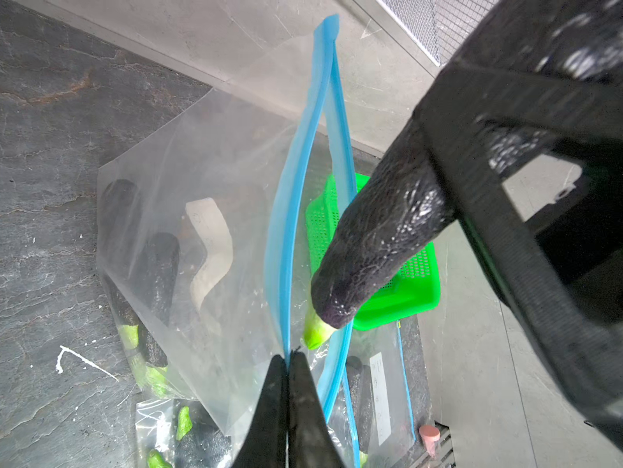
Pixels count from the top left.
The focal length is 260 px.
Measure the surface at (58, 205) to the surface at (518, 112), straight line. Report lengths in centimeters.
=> That's roughly 39.3 centimeters.
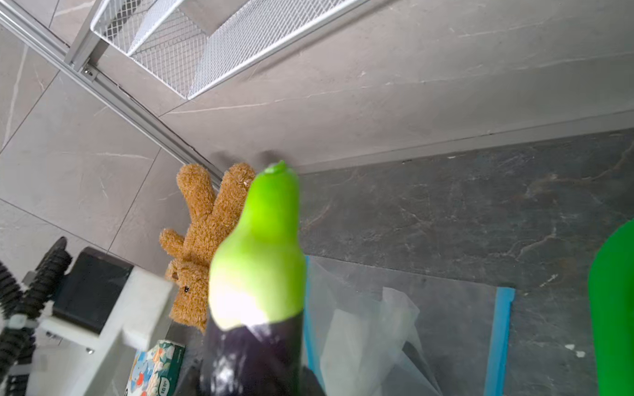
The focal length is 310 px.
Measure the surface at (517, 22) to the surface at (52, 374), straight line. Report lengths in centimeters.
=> That's roughly 44.7 centimeters.
